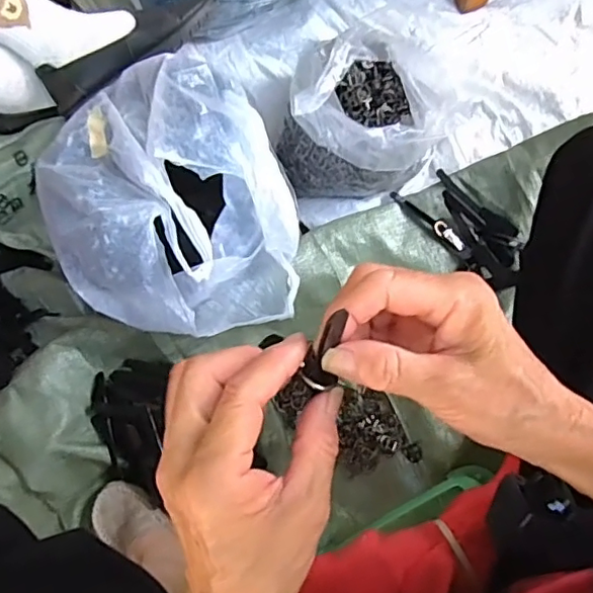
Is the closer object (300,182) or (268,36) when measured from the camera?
(300,182)

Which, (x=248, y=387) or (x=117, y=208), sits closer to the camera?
(x=248, y=387)

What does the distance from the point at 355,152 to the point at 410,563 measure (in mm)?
412

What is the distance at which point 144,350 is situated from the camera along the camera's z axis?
2.230ft

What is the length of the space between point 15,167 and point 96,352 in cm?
29.9

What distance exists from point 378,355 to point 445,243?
506mm

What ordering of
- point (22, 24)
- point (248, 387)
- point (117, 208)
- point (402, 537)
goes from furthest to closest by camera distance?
1. point (22, 24)
2. point (117, 208)
3. point (402, 537)
4. point (248, 387)

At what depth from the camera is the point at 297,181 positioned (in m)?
0.730

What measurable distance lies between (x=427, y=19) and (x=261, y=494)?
74.3cm

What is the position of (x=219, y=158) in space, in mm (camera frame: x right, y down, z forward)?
(-80, -143, 601)

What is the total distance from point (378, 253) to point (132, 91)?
0.345m

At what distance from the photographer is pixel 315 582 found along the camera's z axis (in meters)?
0.446

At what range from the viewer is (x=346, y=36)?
0.644 metres

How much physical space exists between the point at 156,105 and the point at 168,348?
0.883 ft

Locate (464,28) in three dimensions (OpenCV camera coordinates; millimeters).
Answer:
(229, -364, 789)

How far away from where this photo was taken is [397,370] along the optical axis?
23.9 cm

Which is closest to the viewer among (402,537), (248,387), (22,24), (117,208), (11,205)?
(248,387)

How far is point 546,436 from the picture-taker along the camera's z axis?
24.9cm

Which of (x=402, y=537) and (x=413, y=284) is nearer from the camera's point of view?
(x=413, y=284)

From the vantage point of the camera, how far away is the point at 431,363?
24.2 cm

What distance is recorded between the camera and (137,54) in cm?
72.0

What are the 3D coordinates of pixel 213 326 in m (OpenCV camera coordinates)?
(-0.093, 0.033, 0.645)

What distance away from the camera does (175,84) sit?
24.54 inches
